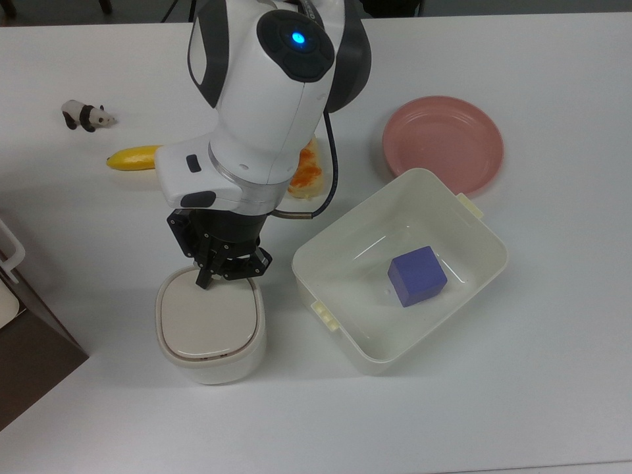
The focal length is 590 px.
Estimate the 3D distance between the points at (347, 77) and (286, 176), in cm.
12.1
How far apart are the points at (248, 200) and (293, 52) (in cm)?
15.2
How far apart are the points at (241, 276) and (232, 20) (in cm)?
28.8
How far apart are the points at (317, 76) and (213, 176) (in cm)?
14.1
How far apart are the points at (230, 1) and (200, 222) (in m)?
0.219
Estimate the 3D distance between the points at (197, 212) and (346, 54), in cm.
22.1
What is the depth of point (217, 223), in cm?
59.7
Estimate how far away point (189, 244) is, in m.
0.681
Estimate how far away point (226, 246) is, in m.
0.644
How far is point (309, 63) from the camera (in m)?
0.466
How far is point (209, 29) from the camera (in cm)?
52.1
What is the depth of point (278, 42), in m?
0.461
